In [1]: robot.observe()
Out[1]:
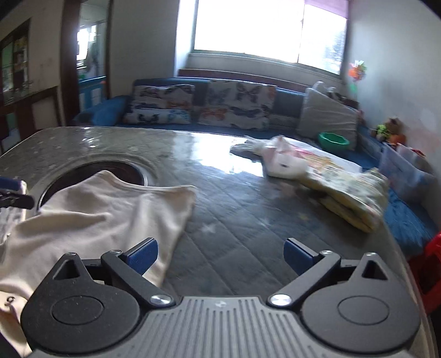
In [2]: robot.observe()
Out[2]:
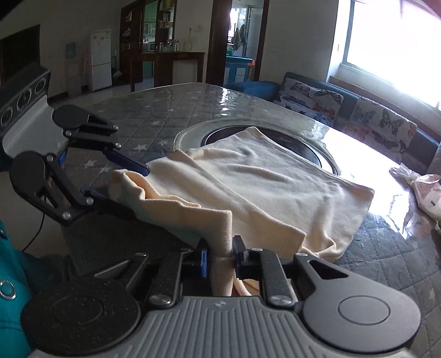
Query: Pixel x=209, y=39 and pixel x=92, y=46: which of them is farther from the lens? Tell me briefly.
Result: pixel x=92, y=46
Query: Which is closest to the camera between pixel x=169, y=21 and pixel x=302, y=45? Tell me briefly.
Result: pixel x=302, y=45
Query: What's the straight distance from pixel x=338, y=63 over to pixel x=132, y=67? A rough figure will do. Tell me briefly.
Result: Somewhere around 115 inches.
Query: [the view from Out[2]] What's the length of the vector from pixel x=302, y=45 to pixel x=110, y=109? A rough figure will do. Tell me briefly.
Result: It comes to 80 inches.
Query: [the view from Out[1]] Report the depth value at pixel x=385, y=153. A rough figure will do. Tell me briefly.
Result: Looks like 45 inches.
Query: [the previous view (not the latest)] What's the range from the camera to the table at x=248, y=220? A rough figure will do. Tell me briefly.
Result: It's about 12 inches away.
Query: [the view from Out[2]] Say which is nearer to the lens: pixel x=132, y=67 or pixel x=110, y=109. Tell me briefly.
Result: The closer one is pixel x=110, y=109.
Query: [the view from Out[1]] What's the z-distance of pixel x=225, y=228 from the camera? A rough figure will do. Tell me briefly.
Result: It's 12 inches away.
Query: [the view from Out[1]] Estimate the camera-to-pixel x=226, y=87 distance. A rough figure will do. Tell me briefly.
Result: It's 65 inches away.
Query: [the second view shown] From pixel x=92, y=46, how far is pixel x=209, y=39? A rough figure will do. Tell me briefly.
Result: Somewhere around 111 inches.
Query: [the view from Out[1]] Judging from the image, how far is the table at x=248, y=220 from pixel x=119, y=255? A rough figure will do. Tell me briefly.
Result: About 9 inches apart.
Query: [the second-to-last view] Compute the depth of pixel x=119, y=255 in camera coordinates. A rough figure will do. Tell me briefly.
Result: Pixel x=119, y=255 sits about 4 inches away.
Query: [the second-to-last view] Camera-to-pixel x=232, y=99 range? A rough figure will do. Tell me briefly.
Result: Around 66 inches.
